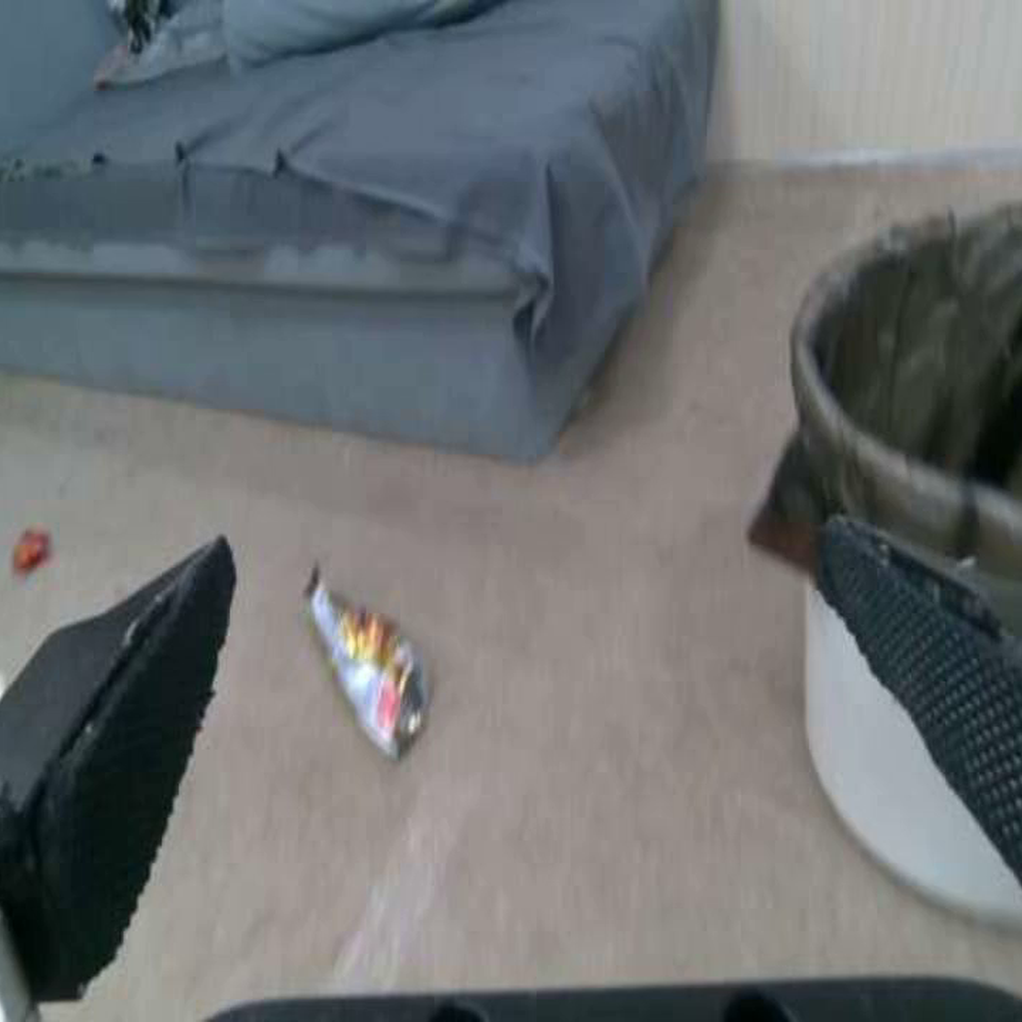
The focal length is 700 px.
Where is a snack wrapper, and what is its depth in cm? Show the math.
Position in the image: (372, 670)
Endpoints: (335, 673), (406, 637)
Size in the image = sqrt((406 - 335)**2 + (673 - 637)**2) = 80 px
Real size ~ 7.0 cm
Distance from the camera = focal length * real size / size in the image = 700 * 7.0 / 80 = 61.2 cm
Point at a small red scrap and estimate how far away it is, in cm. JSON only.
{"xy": [30, 551], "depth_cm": 88.3}
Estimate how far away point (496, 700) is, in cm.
60.2
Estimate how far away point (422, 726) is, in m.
0.599
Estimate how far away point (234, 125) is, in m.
0.915
